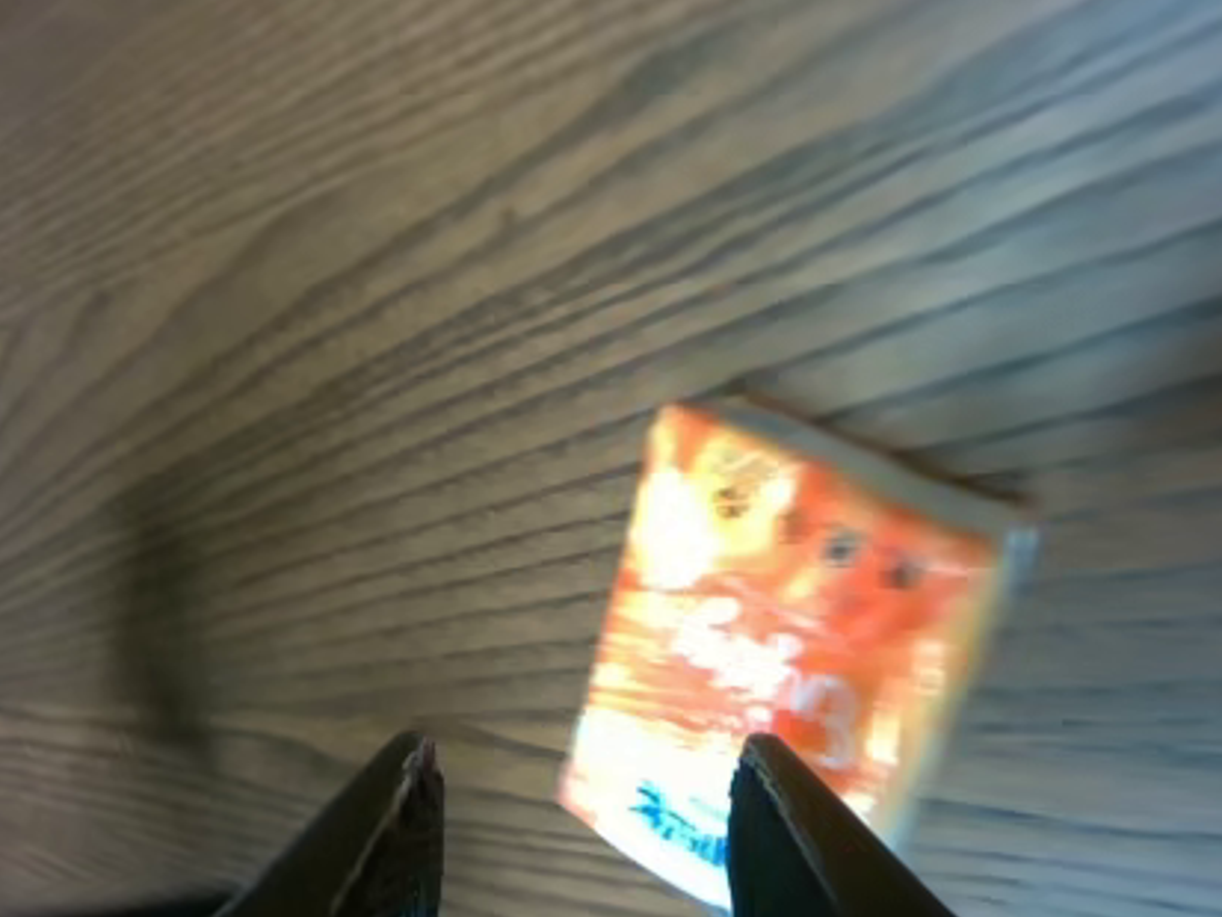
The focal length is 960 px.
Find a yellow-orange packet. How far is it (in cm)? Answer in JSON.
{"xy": [815, 572], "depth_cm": 14.0}
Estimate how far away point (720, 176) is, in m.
0.16
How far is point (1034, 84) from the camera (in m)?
0.13
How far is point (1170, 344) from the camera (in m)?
0.13
